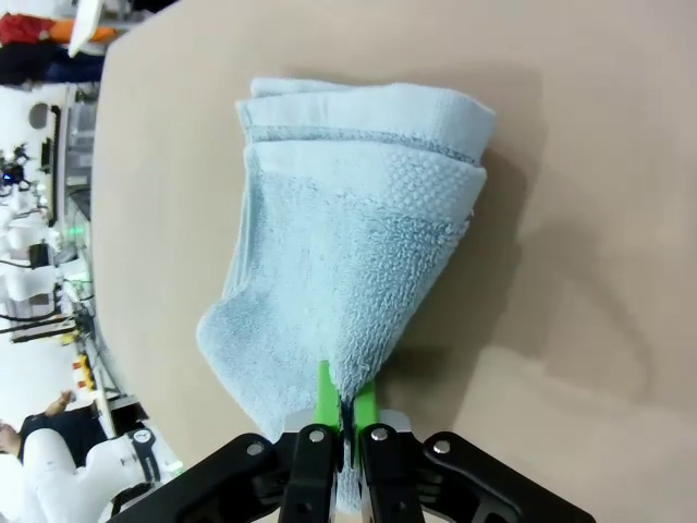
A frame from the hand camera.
So how far away from us is the spot at pixel <425, 277> in this picture? A rough figure will do.
14 cm.

Depth to the spot at pixel <203, 405>, please. A rough figure will do.
39 cm.

What's the camera's distance to the towel at <349, 251>? A rough figure will do.
15 cm.

How far from the camera would you say the spot at pixel <529, 170> is? A rough figure will do.
14 cm.

Looking at this photo, what's the depth of the spot at pixel <359, 64>? A rough figure will do.
18 cm.

